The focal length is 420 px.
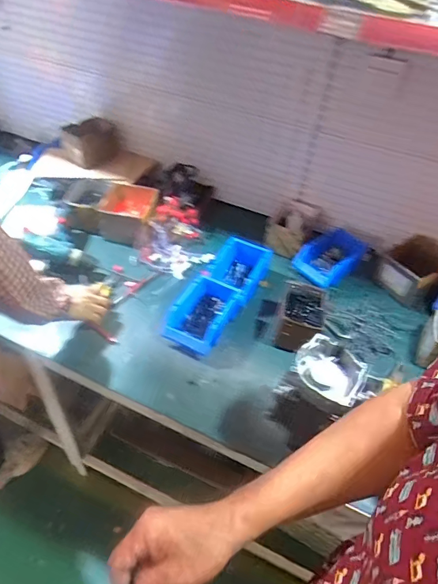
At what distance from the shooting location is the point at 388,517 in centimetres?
28.3

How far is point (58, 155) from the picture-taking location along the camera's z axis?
1312 millimetres

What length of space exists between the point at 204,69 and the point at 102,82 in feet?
1.197

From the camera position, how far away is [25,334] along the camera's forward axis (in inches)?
37.89

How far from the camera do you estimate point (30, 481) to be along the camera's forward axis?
54.96 inches

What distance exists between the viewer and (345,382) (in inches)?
28.35

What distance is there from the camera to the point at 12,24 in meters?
1.206

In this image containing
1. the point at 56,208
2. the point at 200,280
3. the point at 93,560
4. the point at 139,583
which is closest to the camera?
the point at 139,583

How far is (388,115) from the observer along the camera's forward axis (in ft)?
3.285

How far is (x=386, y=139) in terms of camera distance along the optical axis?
103.6cm

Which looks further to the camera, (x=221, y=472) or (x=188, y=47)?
(x=221, y=472)

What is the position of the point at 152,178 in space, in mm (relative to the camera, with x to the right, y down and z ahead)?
(-235, -400, 1470)

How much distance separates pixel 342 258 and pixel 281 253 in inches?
7.45

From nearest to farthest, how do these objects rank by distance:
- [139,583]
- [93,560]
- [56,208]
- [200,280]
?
[139,583] → [200,280] → [56,208] → [93,560]

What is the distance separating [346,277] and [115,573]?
90.6cm

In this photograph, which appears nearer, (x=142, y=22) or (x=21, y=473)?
(x=142, y=22)

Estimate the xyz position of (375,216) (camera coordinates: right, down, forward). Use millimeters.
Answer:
(450, -216, 1196)

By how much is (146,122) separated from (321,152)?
58.0cm

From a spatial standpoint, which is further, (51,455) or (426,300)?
(51,455)

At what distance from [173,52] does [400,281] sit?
0.849 m

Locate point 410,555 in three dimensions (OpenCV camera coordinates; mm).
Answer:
(111, 153, 241)

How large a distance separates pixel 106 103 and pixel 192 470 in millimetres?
1174

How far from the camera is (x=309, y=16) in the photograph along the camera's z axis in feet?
2.290
